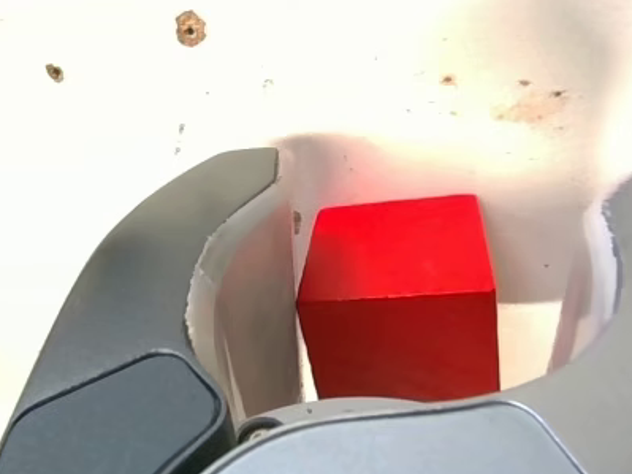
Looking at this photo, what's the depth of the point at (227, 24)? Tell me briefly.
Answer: From the lens, the point at (227, 24) is about 141 mm away.
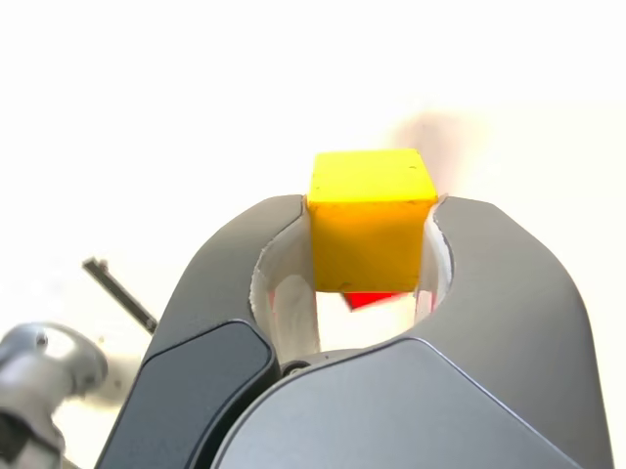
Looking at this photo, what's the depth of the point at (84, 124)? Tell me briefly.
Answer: From the lens, the point at (84, 124) is about 265 mm away.
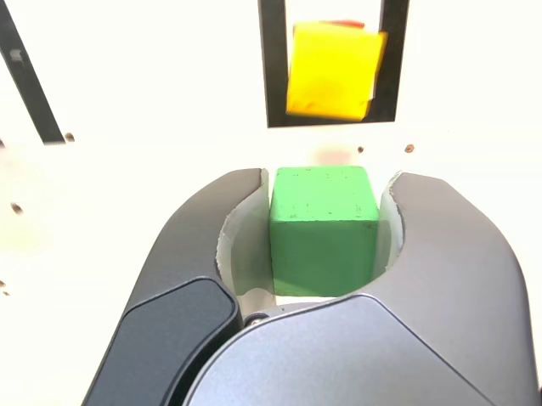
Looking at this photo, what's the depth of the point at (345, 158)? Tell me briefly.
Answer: From the lens, the point at (345, 158) is about 271 mm away.
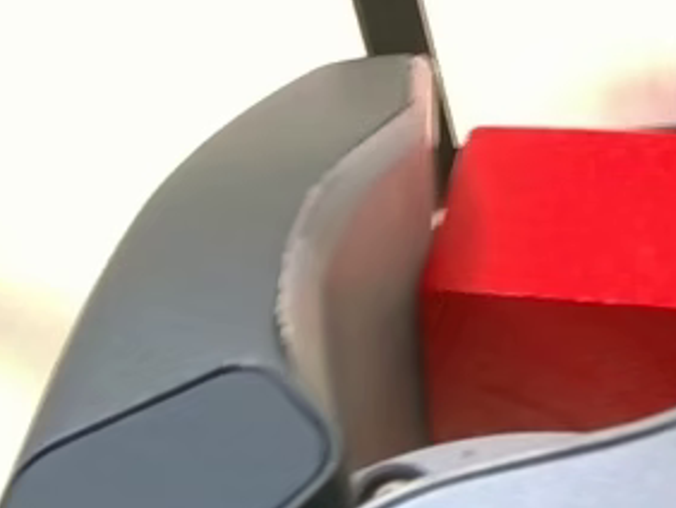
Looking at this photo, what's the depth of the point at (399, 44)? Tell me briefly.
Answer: From the lens, the point at (399, 44) is about 226 mm away.
